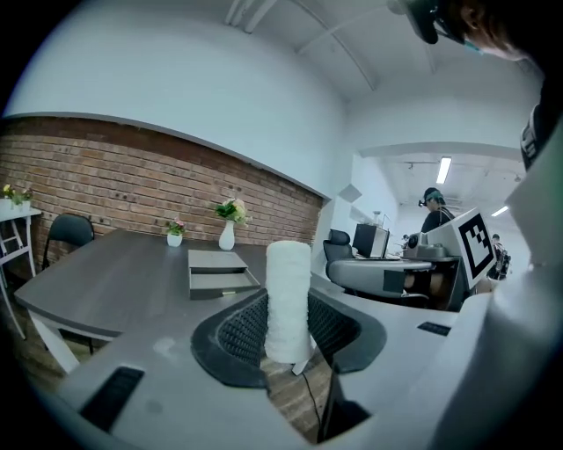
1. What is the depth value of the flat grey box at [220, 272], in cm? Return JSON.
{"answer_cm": 48.4}
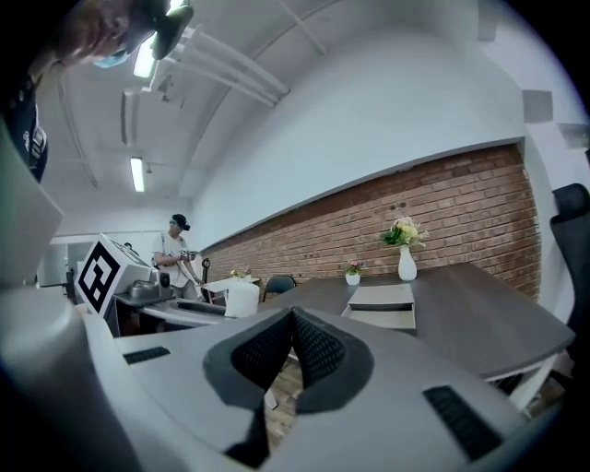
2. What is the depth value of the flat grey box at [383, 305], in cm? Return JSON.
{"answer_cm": 40.4}
